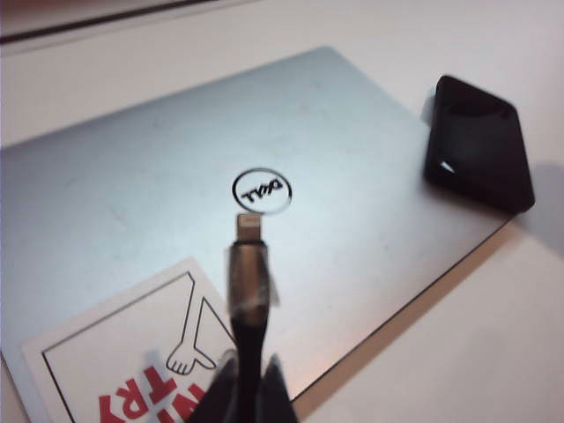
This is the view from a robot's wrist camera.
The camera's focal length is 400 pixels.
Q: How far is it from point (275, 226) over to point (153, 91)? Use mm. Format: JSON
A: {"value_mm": 174}
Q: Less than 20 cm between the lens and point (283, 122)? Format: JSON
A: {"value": false}
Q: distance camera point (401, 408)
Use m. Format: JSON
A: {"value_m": 0.218}
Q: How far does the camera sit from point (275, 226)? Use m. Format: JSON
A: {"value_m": 0.254}
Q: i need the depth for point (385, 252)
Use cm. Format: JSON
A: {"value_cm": 25.6}
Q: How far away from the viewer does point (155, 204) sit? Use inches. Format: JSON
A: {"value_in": 9.8}
